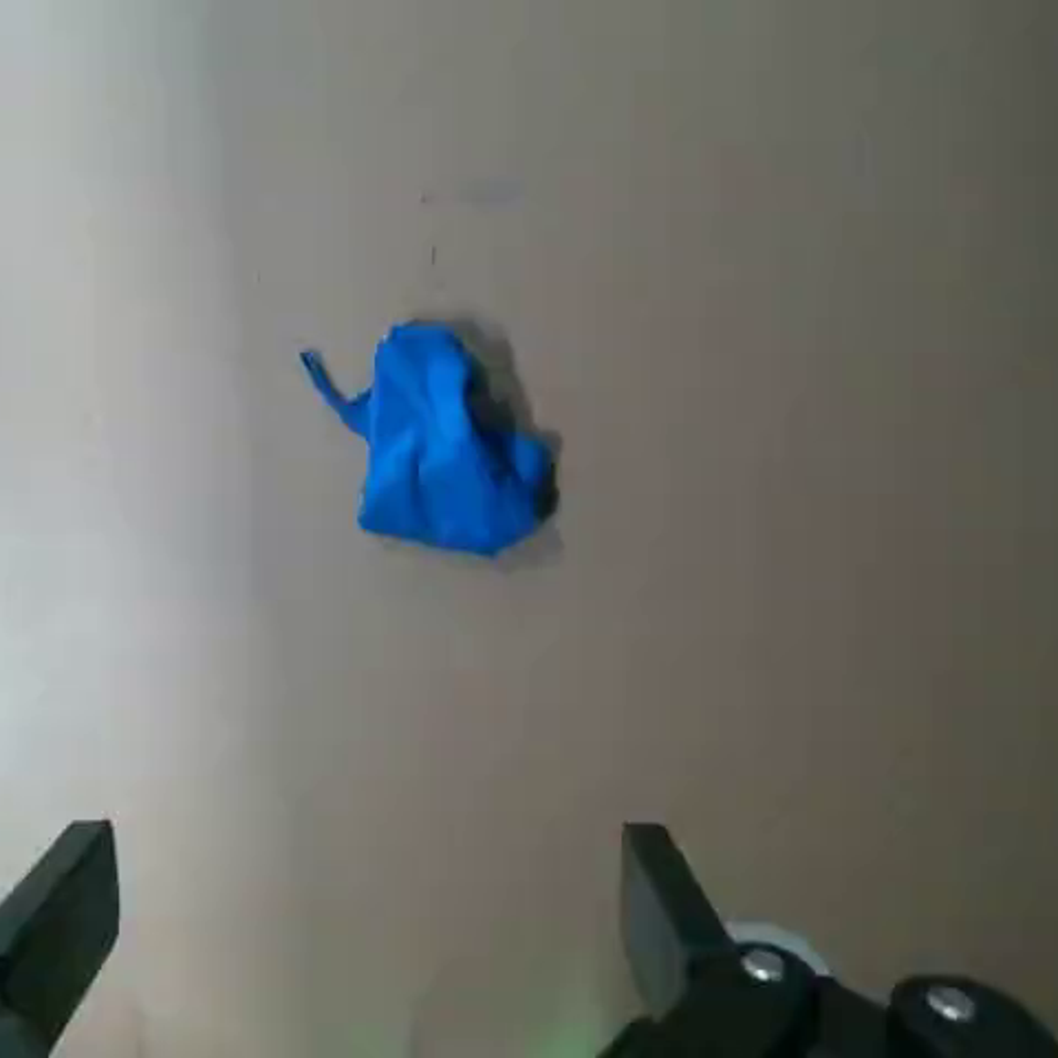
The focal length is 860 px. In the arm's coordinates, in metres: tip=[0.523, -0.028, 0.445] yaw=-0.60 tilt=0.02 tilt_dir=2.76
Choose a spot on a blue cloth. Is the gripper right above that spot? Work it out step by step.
Blue cloth: pixel (455, 483)
Spot straight below the gripper: (422, 539)
Error right in the picture ≈ 0.022 m
Error up in the picture ≈ 0.038 m
Picture right, in the arm's axes = (cos(yaw), sin(yaw)) = (cos(-0.60), sin(-0.60)) = (0.825, -0.565)
Picture up, in the arm's axes = (-sin(yaw), cos(yaw)) = (0.565, 0.825)
Move = error right · picture right + error up · picture up = 0.022 · (0.825, -0.565) + 0.038 · (0.565, 0.825) = (0.040, 0.019) m
Target = tip + move = (0.523, -0.028) + (0.040, 0.019) = (0.563, -0.009) m
Length of the move = √(0.040² + 0.019²) = 0.044 m
Lined up (within 0.02 m)? 0.044 ≥ 0.02, so no
